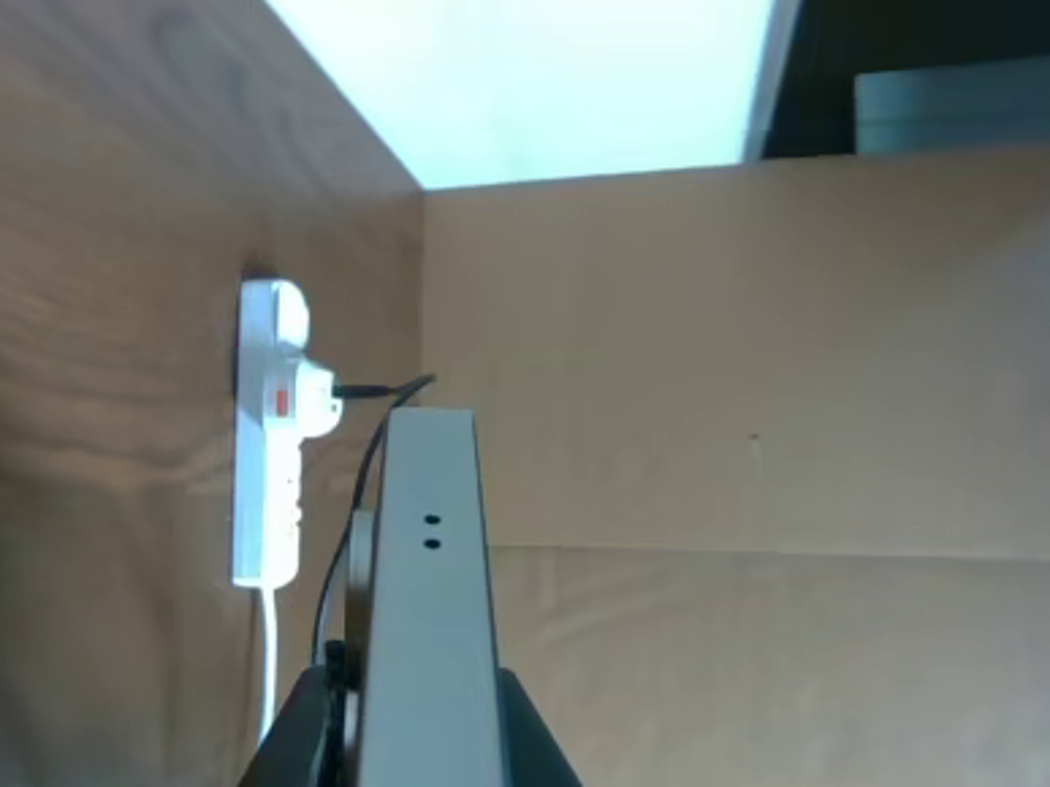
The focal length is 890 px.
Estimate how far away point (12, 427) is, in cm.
38.9
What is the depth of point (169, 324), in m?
0.513
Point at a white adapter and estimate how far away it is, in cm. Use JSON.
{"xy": [288, 405], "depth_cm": 56.9}
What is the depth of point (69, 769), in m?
0.422
